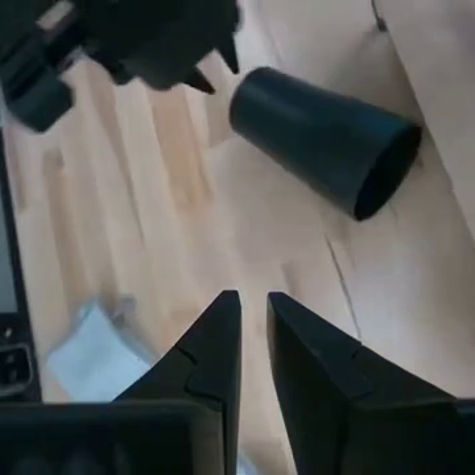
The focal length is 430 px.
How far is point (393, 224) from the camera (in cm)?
32.7
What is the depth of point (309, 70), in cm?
37.2
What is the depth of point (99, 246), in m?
0.470
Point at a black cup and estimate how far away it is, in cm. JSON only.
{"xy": [337, 140], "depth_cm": 28.8}
